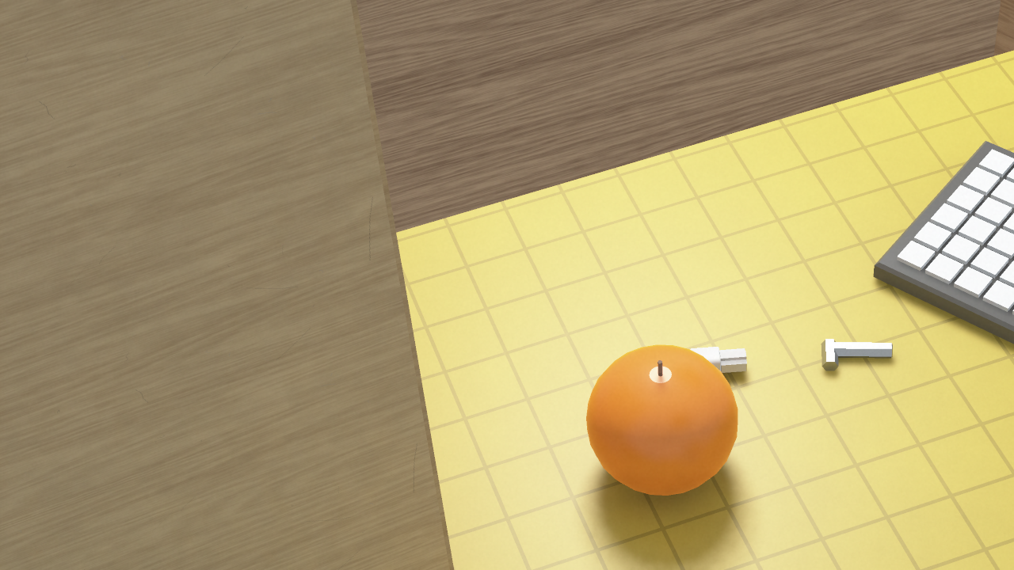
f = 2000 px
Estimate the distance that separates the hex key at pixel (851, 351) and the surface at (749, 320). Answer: Close to 6.6 centimetres.
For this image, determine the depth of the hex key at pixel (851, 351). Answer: The depth is 114.5 centimetres.
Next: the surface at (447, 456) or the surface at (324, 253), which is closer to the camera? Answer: The surface at (324, 253) is closer.
